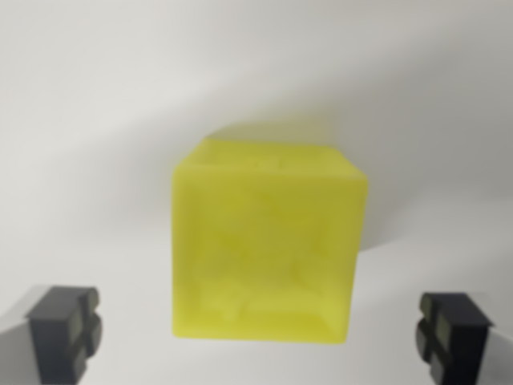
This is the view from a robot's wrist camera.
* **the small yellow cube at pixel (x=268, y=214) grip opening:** 5 centimeters
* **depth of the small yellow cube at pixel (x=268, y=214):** 11 centimeters
